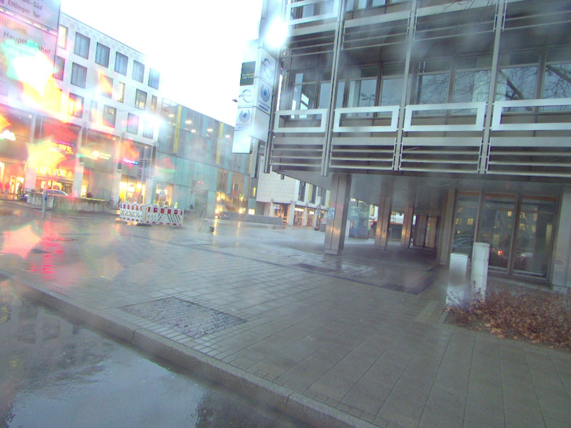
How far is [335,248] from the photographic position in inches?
553

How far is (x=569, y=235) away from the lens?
1053 cm

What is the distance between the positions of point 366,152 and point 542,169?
5179mm

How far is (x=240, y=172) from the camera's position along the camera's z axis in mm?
75038

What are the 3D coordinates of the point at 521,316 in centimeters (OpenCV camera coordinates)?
(414, 174, 620)

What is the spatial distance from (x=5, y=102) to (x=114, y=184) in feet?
47.4

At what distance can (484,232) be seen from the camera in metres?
14.1

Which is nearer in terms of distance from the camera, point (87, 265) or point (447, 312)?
point (447, 312)

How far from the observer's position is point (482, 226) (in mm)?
14113

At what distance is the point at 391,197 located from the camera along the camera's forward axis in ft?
67.4

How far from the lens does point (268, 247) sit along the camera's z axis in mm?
14447

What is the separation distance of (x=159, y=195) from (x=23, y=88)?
11937 millimetres

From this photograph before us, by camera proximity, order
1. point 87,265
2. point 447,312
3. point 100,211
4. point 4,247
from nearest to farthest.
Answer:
1. point 447,312
2. point 87,265
3. point 4,247
4. point 100,211

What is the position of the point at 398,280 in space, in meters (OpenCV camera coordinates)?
(3.04, 1.73, 9.58)

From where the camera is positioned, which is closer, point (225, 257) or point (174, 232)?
point (225, 257)

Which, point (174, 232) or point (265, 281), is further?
point (174, 232)

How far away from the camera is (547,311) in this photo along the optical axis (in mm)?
6413

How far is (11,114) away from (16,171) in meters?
11.5

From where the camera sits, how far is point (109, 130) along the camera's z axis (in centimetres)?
4800

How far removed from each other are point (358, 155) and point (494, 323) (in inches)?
330

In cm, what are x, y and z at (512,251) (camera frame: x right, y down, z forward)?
(864, 136, 1355)

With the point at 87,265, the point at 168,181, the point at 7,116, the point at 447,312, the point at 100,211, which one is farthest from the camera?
the point at 7,116

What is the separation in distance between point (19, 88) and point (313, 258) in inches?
390
